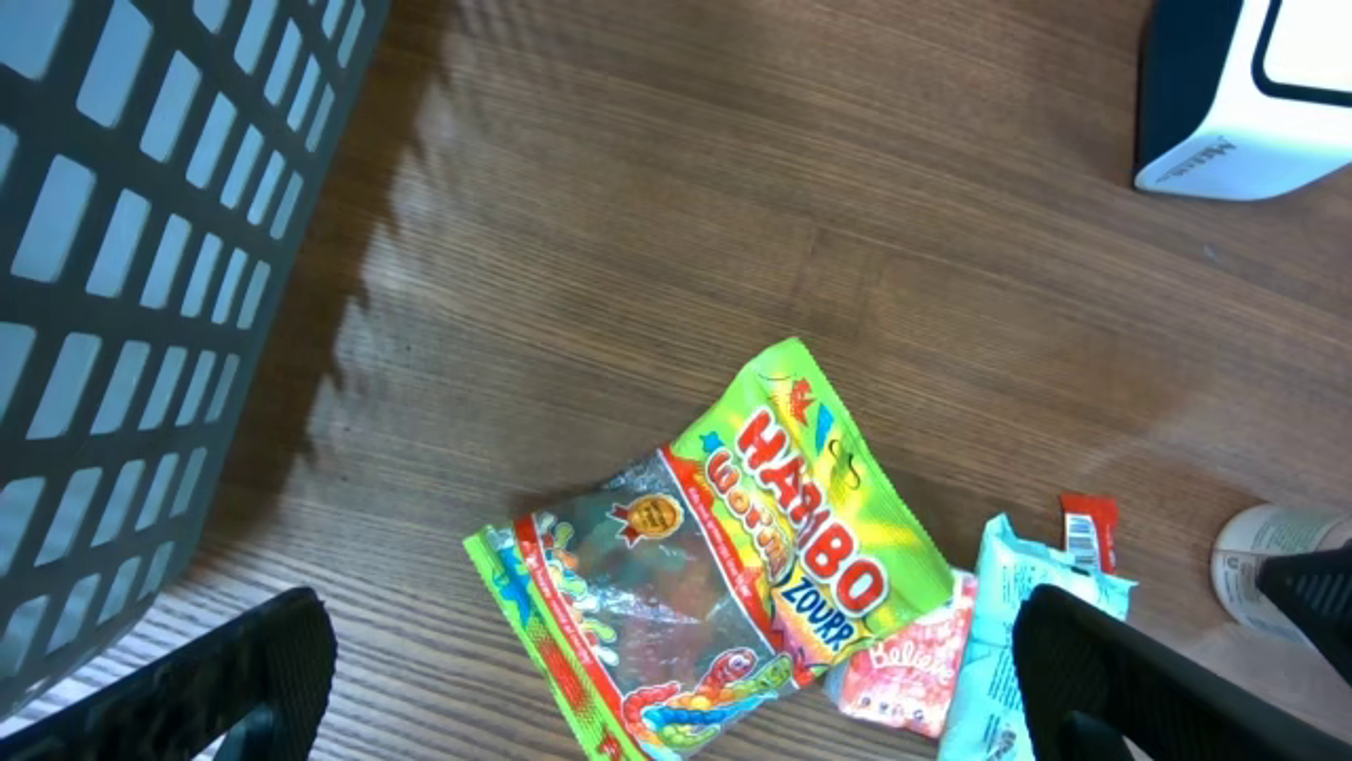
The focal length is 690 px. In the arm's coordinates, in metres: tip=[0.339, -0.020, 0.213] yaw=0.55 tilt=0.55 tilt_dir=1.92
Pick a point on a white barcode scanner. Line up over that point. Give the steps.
White barcode scanner: pixel (1247, 60)
Going straight down, the gripper lands at: (617, 494)
Gap right in the image ≈ 0.271 m
Gap up in the image ≈ 0.194 m
Image right, in the arm's axes = (cos(yaw), sin(yaw)) = (cos(0.55), sin(0.55)) = (0.853, 0.523)
Image up, in the arm's axes = (-sin(yaw), cos(yaw)) = (-0.523, 0.853)
Move = gap right × image right + gap up × image up = 0.271 × (0.853, 0.523) + 0.194 × (-0.523, 0.853) = (0.130, 0.307) m
Goal = tip + move = (0.339, -0.020) + (0.130, 0.307) = (0.469, 0.287) m
Distance to move = √(0.130² + 0.307²) = 0.333 m
Lined up to begin with (within 0.02 m)? 0.333 ≥ 0.02, so no
